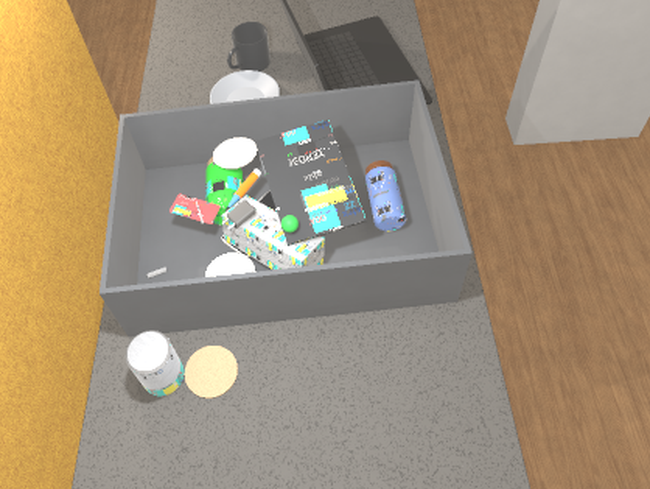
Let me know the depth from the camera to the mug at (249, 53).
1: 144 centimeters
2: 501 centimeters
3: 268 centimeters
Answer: 1
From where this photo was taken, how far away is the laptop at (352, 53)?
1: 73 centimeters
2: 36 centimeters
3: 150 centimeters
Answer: 3
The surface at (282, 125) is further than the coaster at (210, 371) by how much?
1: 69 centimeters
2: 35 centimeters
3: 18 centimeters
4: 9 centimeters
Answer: 3
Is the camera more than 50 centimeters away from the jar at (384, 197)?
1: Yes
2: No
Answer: 1
